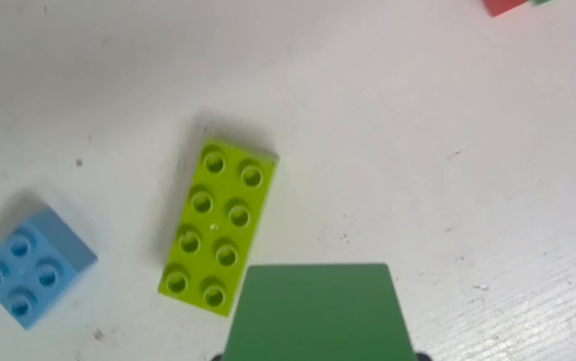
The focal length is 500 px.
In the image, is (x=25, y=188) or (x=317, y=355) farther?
(x=25, y=188)

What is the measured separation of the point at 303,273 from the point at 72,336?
0.173 metres

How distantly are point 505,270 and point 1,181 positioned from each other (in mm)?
230

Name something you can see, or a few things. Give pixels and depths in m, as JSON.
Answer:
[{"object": "lime brick", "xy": [218, 224], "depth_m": 0.214}, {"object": "blue brick", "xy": [35, 267], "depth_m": 0.223}, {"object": "dark green brick", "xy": [318, 336], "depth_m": 0.090}]

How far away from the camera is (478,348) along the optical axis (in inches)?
9.19

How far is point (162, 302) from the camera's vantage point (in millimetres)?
242

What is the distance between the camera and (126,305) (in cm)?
24.3

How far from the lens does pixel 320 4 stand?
0.216 m

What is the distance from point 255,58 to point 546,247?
15.3cm

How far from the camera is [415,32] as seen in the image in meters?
0.214

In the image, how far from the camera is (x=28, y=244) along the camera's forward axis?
8.58 inches

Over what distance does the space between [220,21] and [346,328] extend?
0.162 meters

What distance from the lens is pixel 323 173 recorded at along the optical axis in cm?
22.7

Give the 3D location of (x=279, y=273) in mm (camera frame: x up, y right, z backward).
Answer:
(-18, -1, -113)

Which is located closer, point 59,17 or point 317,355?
point 317,355

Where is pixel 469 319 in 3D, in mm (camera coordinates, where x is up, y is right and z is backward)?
(-57, 83, -232)

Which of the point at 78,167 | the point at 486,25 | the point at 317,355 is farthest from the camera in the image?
the point at 78,167

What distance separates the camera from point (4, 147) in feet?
0.777
